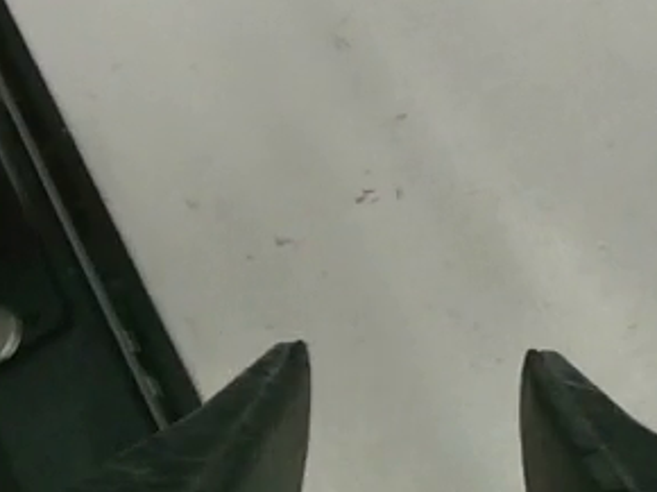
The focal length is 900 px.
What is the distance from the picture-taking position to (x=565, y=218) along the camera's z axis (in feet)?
1.250

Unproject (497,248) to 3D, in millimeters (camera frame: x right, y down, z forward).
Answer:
(74, 1, 385)

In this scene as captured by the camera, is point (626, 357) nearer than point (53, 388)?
Yes

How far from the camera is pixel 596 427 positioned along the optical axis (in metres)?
0.101

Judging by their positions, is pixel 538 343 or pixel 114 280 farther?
pixel 114 280

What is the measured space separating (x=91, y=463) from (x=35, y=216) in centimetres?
12.4

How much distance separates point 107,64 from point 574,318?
26.9cm

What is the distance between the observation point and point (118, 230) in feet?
1.440

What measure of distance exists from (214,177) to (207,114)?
3.5 cm

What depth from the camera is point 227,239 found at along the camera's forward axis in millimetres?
420

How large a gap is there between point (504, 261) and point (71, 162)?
22.2cm

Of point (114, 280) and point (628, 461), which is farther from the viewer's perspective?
point (114, 280)

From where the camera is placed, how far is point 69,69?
0.476 metres

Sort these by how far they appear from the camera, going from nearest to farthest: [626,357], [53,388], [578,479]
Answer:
[578,479] < [626,357] < [53,388]

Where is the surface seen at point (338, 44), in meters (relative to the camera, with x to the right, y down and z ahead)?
(0.006, -0.099, 0.440)

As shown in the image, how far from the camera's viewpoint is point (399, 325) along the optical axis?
38.5cm

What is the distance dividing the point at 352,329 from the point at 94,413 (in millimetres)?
121

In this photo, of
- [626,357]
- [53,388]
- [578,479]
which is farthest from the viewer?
[53,388]

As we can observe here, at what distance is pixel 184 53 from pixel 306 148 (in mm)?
88

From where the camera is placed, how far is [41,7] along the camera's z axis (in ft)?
1.624

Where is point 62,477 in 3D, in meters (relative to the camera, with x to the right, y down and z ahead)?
(-0.114, 0.100, 0.401)

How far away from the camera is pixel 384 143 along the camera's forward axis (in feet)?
1.365

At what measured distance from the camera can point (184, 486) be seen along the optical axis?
8.8cm
